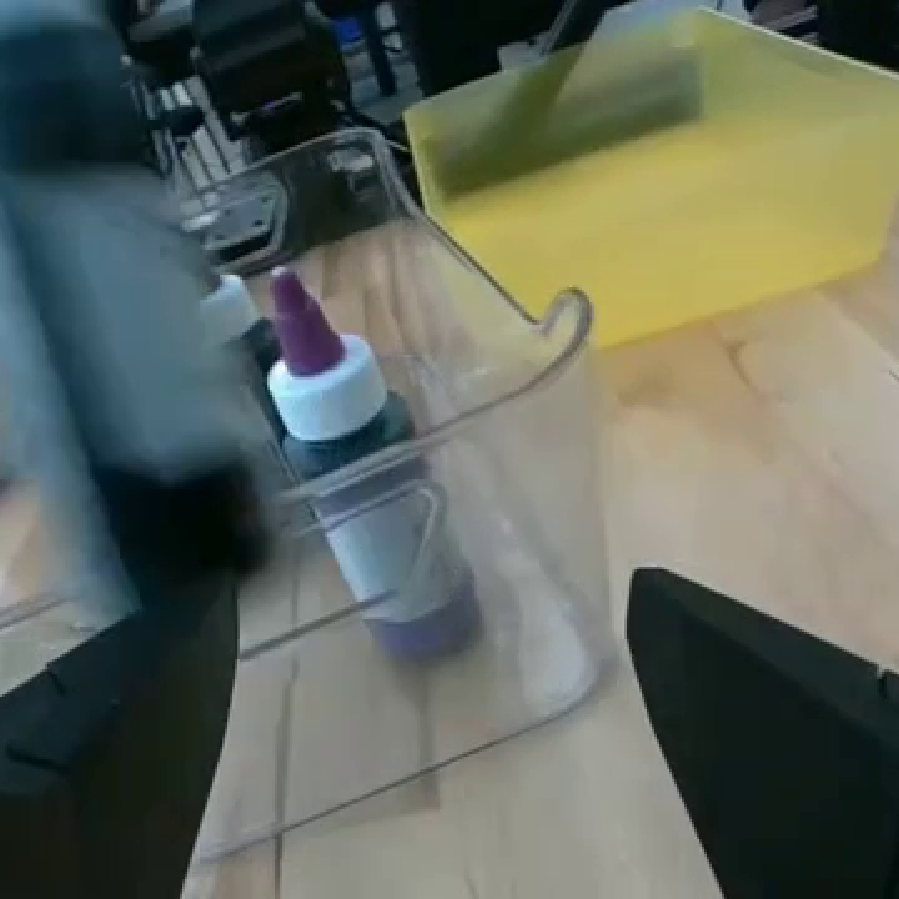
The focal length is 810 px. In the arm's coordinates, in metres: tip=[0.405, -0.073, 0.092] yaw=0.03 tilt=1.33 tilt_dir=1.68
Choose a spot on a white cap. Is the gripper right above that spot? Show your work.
White cap: pixel (328, 400)
Where the gripper would land: below the picture
Offset right in the picture ≈ -0.024 m
Offset up in the picture ≈ 0.089 m
Picture right, in the arm's axes = (cos(yaw), sin(yaw)) = (cos(0.03), sin(0.03)) = (1.000, 0.030)
Picture up, in the arm's axes = (-sin(yaw), cos(yaw)) = (-0.030, 1.000)
Move = offset right * picture right + offset up * picture up = -0.024 * (1.000, 0.030) + 0.089 * (-0.030, 1.000) = (-0.027, 0.088) m
Target = tip + move = (0.405, -0.073) + (-0.027, 0.088) = (0.378, 0.015) m
Length of the move = sqrt((-0.027)^2 + 0.088^2) = 0.092 m
Lined up (within 0.02 m)? 0.092 >= 0.02, so no
